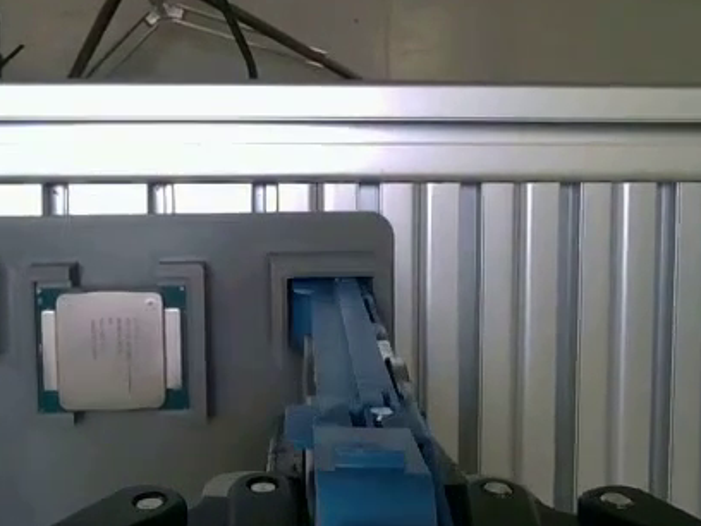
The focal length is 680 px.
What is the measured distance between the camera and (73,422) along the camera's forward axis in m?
0.24

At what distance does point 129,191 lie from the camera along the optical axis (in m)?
0.25

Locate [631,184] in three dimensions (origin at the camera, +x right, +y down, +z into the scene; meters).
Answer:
(0.113, -0.032, 0.284)

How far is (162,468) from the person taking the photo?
24.8 cm

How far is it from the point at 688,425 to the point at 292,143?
19.9 centimetres

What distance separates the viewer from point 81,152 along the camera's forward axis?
0.813 ft

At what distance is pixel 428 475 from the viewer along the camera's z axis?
0.11m

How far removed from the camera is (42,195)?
0.812 feet

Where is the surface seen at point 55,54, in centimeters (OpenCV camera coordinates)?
(-44.0, -31.2, 96.9)

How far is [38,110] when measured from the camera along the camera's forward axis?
9.59 inches

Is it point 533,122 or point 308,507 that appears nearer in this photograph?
point 308,507

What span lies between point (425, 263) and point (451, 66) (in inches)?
34.02

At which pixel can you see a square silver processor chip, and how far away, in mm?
[109,349], 234 mm

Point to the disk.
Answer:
[301, 313]

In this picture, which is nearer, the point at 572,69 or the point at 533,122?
the point at 533,122

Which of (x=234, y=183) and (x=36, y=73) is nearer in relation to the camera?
(x=234, y=183)

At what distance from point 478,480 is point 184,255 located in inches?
6.10

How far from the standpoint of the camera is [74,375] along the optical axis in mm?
233

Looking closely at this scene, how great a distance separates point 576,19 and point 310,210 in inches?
38.86
